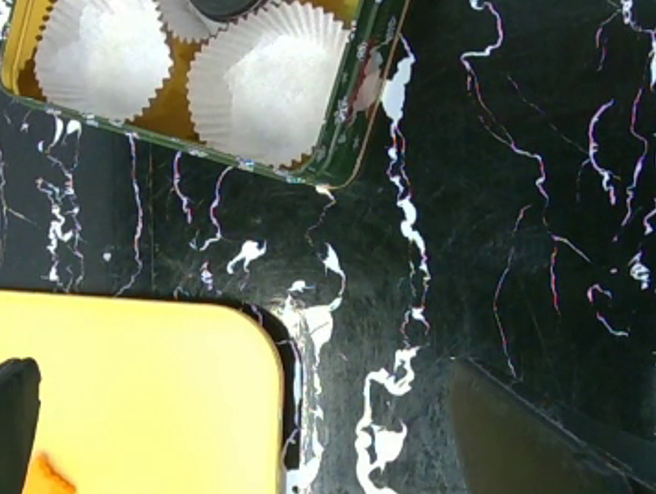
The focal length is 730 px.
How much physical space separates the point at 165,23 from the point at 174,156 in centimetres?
6.5

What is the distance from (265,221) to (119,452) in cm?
14.5

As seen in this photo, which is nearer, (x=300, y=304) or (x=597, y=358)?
(x=597, y=358)

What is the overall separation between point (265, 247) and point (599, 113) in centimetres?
15.4

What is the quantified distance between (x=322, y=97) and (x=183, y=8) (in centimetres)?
7.8

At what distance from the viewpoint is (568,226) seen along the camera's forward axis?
30.5 cm

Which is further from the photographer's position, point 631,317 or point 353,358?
point 353,358

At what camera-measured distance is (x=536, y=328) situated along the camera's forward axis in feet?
1.01

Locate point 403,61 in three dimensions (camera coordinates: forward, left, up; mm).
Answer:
(328, -32, 81)

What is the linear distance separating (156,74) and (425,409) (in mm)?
193

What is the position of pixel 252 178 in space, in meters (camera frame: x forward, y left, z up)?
(0.349, 0.037, 0.033)

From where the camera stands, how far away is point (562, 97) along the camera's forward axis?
1.008 feet

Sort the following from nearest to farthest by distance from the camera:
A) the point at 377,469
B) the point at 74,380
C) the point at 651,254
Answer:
the point at 651,254 < the point at 377,469 < the point at 74,380

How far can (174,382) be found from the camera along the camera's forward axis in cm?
35.6

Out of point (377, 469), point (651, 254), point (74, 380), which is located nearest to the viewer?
point (651, 254)

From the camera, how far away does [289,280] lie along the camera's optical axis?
1.121 feet

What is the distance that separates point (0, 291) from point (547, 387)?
0.28 m

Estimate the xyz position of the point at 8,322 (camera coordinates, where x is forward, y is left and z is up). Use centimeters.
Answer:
(39.0, 18.1, -4.3)

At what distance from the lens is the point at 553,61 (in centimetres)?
30.8

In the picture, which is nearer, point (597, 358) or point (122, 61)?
point (597, 358)

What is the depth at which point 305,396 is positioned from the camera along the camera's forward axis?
1.109ft

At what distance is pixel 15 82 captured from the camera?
1.110 feet

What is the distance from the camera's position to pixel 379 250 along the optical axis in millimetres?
329
